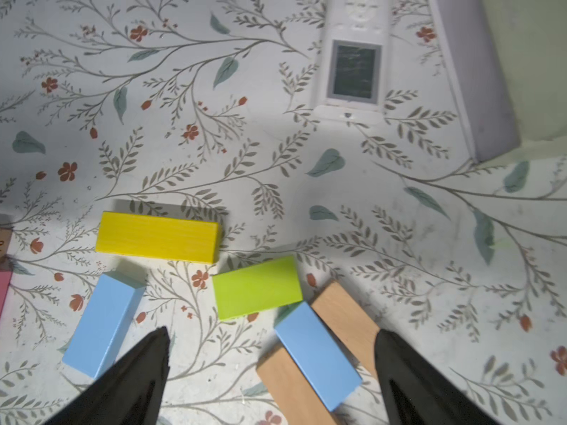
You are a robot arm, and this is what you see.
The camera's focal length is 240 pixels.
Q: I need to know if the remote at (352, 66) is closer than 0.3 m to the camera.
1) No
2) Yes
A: 2)
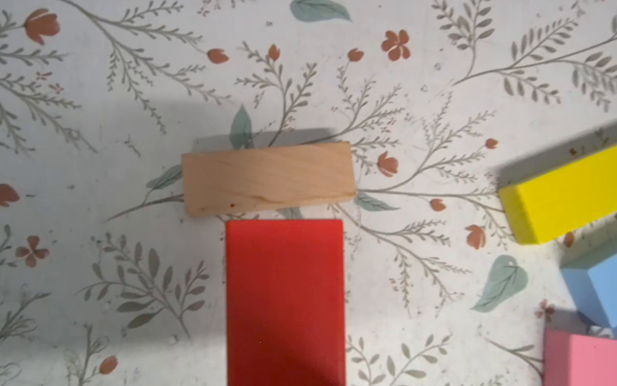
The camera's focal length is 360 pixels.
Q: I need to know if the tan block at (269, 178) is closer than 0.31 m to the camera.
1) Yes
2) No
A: 1)
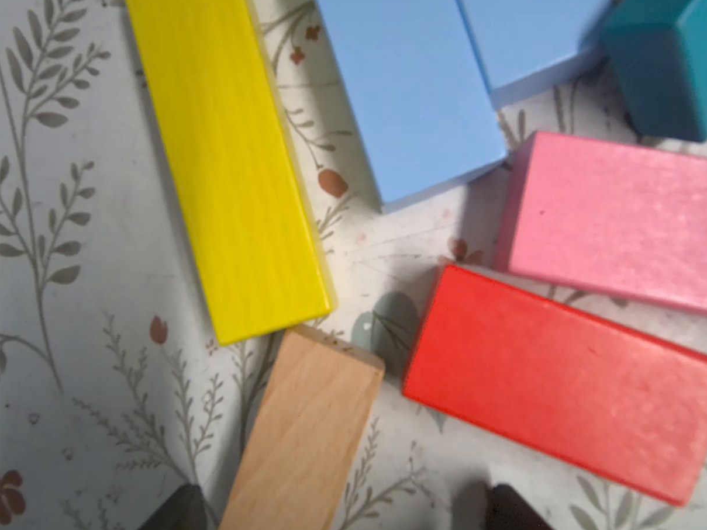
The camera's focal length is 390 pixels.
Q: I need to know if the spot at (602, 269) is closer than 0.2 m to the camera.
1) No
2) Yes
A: 2)
